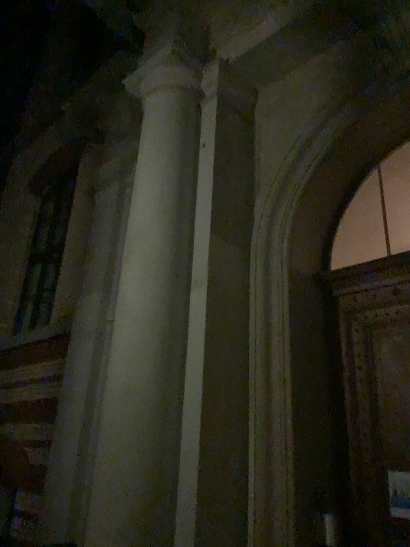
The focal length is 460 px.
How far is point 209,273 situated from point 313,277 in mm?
1024

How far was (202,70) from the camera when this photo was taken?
14.6 feet

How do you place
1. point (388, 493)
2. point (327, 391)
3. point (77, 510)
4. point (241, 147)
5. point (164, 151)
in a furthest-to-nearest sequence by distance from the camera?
point (241, 147)
point (164, 151)
point (327, 391)
point (388, 493)
point (77, 510)

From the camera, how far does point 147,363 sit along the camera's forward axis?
3324 mm

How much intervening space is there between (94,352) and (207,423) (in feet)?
3.35

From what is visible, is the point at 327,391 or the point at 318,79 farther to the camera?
the point at 318,79

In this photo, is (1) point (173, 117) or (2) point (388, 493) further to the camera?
(1) point (173, 117)

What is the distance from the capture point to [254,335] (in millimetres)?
3746

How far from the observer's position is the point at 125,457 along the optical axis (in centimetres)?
309

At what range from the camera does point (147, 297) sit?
3.52 m

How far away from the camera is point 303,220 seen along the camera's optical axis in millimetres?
4148

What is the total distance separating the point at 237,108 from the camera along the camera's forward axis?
470 centimetres

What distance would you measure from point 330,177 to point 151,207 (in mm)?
1684

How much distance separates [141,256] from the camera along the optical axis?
3.65 meters

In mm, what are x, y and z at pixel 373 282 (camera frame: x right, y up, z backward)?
(1430, -120, -3863)

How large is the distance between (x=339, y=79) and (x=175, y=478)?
11.4ft

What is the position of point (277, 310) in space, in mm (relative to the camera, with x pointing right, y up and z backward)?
(608, -348, -3791)

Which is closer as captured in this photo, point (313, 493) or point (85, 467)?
point (85, 467)

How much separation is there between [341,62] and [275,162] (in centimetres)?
101

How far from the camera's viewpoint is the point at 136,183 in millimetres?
3928

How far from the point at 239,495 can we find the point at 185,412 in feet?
2.41

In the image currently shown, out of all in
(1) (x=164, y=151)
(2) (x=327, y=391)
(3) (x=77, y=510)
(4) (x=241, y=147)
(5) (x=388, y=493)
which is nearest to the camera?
(3) (x=77, y=510)

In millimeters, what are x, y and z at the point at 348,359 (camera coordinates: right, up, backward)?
(1215, -770, -3867)
